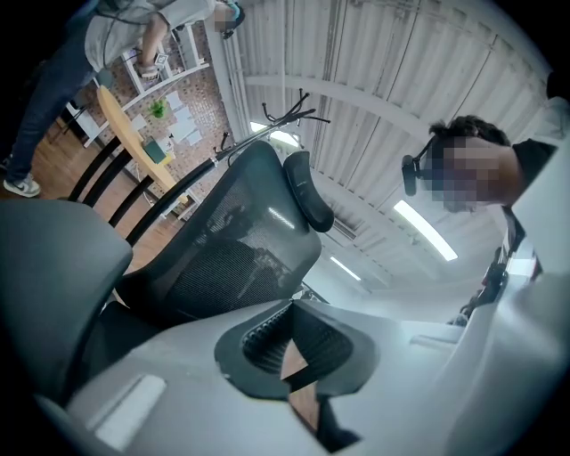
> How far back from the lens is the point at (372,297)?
Around 141.7 in
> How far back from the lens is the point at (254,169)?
Around 12.8 in
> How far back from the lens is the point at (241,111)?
Around 84.3 in
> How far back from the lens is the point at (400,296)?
Around 103.5 in
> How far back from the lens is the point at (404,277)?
Around 107.5 in
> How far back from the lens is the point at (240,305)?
Around 12.8 in
